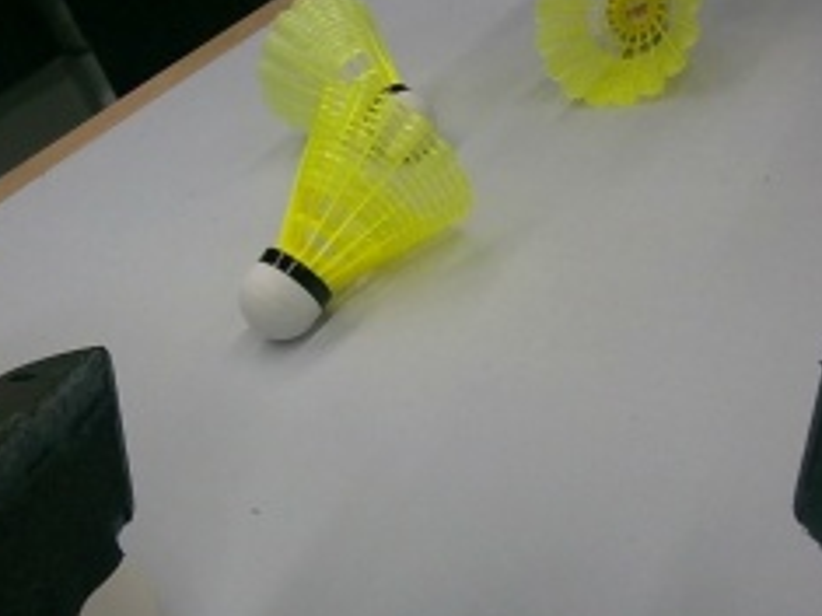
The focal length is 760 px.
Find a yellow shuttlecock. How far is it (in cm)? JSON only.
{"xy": [617, 36], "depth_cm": 33.4}
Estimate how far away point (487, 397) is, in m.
0.214
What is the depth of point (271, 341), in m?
0.258
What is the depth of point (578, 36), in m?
0.327
